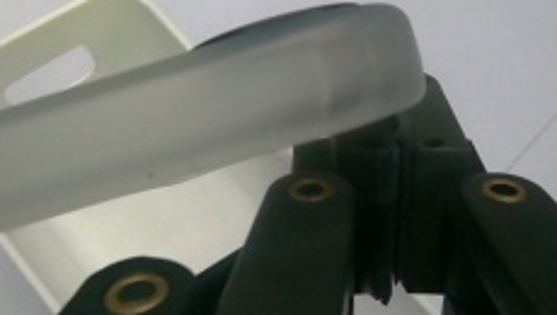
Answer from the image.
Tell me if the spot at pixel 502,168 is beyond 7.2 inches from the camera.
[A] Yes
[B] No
A
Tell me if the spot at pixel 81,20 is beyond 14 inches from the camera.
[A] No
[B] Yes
A
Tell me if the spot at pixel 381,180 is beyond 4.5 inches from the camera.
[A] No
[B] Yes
A
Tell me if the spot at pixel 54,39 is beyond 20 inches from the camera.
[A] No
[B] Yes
A
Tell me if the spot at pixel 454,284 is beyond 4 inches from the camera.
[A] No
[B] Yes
A
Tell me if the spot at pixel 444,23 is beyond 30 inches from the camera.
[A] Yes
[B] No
B
